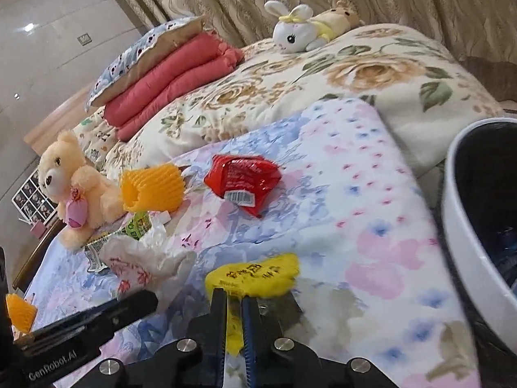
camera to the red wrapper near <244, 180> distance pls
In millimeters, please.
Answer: 239 millimeters
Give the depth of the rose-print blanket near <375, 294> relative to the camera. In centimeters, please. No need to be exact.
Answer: 13 centimeters
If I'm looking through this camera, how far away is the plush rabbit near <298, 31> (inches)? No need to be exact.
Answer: 21 inches
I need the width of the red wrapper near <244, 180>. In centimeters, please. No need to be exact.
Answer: 6 centimeters
